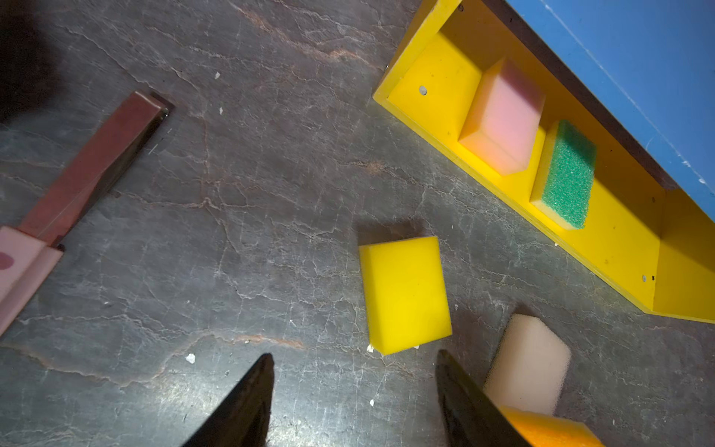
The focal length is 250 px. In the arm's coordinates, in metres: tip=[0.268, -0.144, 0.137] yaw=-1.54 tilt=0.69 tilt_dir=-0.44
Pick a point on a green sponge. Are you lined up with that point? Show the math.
Green sponge: at (564, 174)
Where the gripper would land if lowered vertically: (299, 307)
Gap right in the picture ~ 0.308 m
Gap up in the picture ~ 0.131 m
Picture right, in the arm's axes = (cos(yaw), sin(yaw)) = (cos(-1.54), sin(-1.54)) = (0.031, -1.000)
Picture up, in the arm's axes = (-sin(yaw), cos(yaw)) = (1.000, 0.031)
Move = gap right * picture right + gap up * picture up = 0.308 * (0.031, -1.000) + 0.131 * (1.000, 0.031) = (0.141, -0.304) m
Target = tip + move = (0.268, -0.144) + (0.141, -0.304) = (0.409, -0.448) m
Length of the move = sqrt(0.141**2 + (-0.304)**2) = 0.335 m
Lined up (within 0.02 m)? 0.335 >= 0.02, so no
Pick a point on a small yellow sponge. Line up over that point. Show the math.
Small yellow sponge: at (403, 280)
Where the gripper would land if lowered vertically: (299, 307)
Gap right in the picture ~ 0.084 m
Gap up in the picture ~ 0.020 m
Picture right, in the arm's axes = (cos(yaw), sin(yaw)) = (cos(-1.54), sin(-1.54)) = (0.031, -1.000)
Picture up, in the arm's axes = (-sin(yaw), cos(yaw)) = (1.000, 0.031)
Move = gap right * picture right + gap up * picture up = 0.084 * (0.031, -1.000) + 0.020 * (1.000, 0.031) = (0.023, -0.083) m
Target = tip + move = (0.268, -0.144) + (0.023, -0.083) = (0.291, -0.227) m
Length of the move = sqrt(0.023**2 + (-0.083)**2) = 0.086 m
Lined up already (within 0.02 m)? 0.086 >= 0.02, so no
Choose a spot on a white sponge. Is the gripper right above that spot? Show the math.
White sponge: at (525, 379)
Where the gripper would land if lowered vertically: (299, 307)
Gap right in the picture ~ 0.224 m
Gap up in the picture ~ -0.077 m
Picture right, in the arm's axes = (cos(yaw), sin(yaw)) = (cos(-1.54), sin(-1.54)) = (0.031, -1.000)
Picture up, in the arm's axes = (-sin(yaw), cos(yaw)) = (1.000, 0.031)
Move = gap right * picture right + gap up * picture up = 0.224 * (0.031, -1.000) + (-0.077) * (1.000, 0.031) = (-0.070, -0.226) m
Target = tip + move = (0.268, -0.144) + (-0.070, -0.226) = (0.198, -0.370) m
Length of the move = sqrt((-0.070)**2 + (-0.226)**2) = 0.237 m
Lined up (within 0.02 m)? 0.237 >= 0.02, so no
